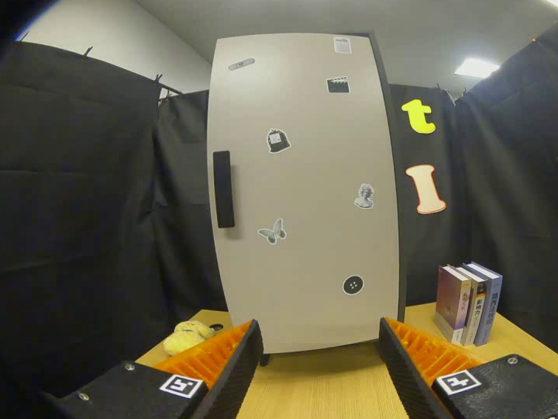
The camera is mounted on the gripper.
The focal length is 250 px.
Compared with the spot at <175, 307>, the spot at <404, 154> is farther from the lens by 23.1 cm.
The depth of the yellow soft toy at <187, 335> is 60.4 cm.
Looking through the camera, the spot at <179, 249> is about 109.7 cm away.
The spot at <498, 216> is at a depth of 86.3 cm.
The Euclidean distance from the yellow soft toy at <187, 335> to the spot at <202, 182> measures 74.2 cm.
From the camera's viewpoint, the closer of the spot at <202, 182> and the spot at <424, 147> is the spot at <202, 182>.
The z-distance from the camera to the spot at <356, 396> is 39.6 cm.
